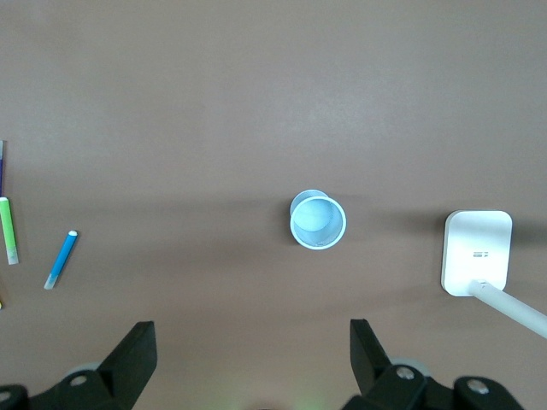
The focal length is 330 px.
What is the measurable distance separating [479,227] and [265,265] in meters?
0.411

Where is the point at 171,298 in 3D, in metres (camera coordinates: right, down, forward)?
(-0.209, 0.185, 0.662)

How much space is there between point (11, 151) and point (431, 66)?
787 millimetres

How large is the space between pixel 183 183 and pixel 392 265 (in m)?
0.433

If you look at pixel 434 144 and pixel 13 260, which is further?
pixel 13 260

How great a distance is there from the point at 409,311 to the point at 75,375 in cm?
66.6

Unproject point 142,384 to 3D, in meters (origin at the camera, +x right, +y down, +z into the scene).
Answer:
(-0.054, 0.072, 0.132)

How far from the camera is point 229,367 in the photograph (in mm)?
686

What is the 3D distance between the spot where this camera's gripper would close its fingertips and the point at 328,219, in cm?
47.1

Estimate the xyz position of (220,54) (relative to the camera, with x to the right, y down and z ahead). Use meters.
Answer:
(-0.098, -0.270, 0.583)

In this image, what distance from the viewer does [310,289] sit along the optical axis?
65.5 cm

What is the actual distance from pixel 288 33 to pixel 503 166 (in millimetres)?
464

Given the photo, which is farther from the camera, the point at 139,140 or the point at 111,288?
the point at 111,288

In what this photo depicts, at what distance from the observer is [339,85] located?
0.589m

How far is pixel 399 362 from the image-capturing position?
2.225ft

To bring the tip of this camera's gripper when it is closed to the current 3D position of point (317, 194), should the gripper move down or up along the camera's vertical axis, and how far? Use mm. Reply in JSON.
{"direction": "up", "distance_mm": 82}

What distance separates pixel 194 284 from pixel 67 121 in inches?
15.23

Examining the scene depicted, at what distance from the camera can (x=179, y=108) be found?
600 mm

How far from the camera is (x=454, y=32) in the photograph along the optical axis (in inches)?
22.50

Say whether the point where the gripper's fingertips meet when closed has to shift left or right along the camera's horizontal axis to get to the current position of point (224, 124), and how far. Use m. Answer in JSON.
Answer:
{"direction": "left", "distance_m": 0.082}

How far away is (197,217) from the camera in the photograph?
0.633m

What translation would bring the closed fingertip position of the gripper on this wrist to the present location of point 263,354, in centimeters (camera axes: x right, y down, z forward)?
(-1.4, 24.7, 51.6)

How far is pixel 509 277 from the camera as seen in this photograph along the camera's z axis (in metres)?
0.644

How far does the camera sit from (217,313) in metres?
0.666

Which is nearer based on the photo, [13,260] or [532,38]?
[532,38]
